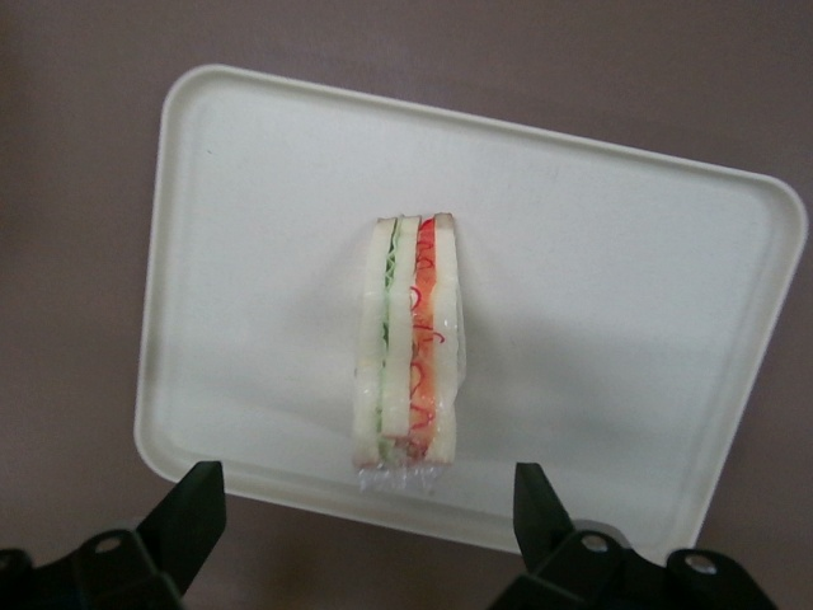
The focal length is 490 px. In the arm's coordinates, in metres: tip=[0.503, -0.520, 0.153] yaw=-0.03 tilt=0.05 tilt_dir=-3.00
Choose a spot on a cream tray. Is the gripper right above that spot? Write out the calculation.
Cream tray: at (596, 267)
Spot straight below the gripper: (391, 396)
Error right in the picture ≈ 0.117 m
Error up in the picture ≈ 0.054 m
Picture right, in the arm's axes = (cos(yaw), sin(yaw)) = (cos(-0.03), sin(-0.03)) = (1.000, -0.030)
Picture up, in the arm's axes = (-sin(yaw), cos(yaw)) = (0.030, 1.000)
Move = error right × picture right + error up × picture up = 0.117 × (1.000, -0.030) + 0.054 × (0.030, 1.000) = (0.119, 0.050) m
Target = tip + move = (0.503, -0.520) + (0.119, 0.050) = (0.622, -0.470) m
Length of the move = √(0.119² + 0.050²) = 0.129 m
Lined up (within 0.02 m)? 0.129 ≥ 0.02, so no
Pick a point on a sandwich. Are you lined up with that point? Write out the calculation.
Sandwich: at (409, 346)
Spot straight below the gripper: (391, 396)
Error right in the picture ≈ 0.009 m
Error up in the picture ≈ 0.023 m
Picture right, in the arm's axes = (cos(yaw), sin(yaw)) = (cos(-0.03), sin(-0.03)) = (1.000, -0.030)
Picture up, in the arm's axes = (-sin(yaw), cos(yaw)) = (0.030, 1.000)
Move = error right × picture right + error up × picture up = 0.009 × (1.000, -0.030) + 0.023 × (0.030, 1.000) = (0.010, 0.023) m
Target = tip + move = (0.503, -0.520) + (0.010, 0.023) = (0.513, -0.497) m
Length of the move = √(0.010² + 0.023²) = 0.025 m
Lined up (within 0.02 m)? 0.025 ≥ 0.02, so no
